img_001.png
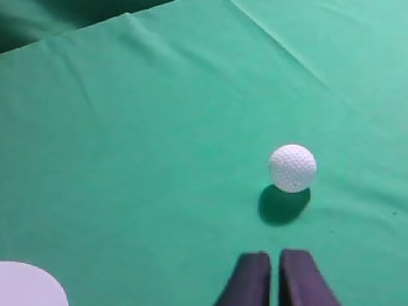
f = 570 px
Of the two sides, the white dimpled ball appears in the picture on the right.
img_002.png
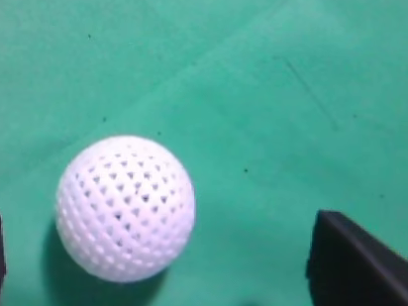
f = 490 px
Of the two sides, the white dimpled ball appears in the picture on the left.
